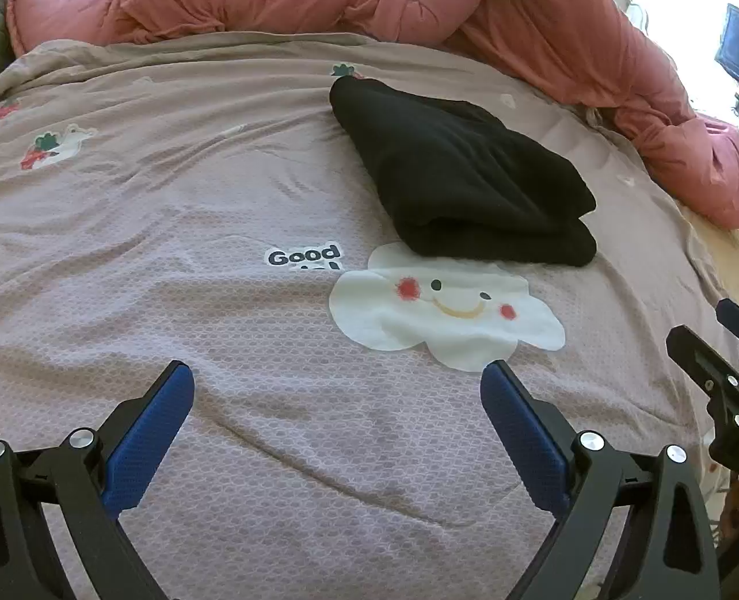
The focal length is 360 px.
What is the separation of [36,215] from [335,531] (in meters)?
0.313

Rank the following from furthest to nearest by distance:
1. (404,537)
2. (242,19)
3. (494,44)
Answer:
(494,44) > (242,19) > (404,537)

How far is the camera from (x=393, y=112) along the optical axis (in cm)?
27.0

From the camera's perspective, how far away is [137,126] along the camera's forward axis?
29.2cm

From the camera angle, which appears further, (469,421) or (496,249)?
(496,249)

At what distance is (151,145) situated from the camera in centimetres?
27.7

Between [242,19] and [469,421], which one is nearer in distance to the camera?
[469,421]

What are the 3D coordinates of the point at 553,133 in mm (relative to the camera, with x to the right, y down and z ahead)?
(303, -257, 469)

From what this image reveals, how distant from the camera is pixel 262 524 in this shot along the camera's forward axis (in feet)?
0.389

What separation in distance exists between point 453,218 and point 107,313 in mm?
215

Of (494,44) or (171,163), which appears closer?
(171,163)

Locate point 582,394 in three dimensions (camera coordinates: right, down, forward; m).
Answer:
(0.130, 0.059, 0.183)

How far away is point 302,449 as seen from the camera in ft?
0.470

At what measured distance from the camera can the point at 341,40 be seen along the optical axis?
0.489 metres

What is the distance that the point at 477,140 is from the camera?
10.17 inches

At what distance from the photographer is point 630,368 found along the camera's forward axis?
206 mm

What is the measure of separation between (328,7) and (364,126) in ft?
1.325

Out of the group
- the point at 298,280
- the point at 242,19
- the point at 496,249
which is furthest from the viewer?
the point at 242,19

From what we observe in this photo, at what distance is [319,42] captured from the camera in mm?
480

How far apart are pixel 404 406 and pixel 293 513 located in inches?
2.86

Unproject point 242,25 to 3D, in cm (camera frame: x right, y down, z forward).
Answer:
(-20.5, -46.1, 43.5)

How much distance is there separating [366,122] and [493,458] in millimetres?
262
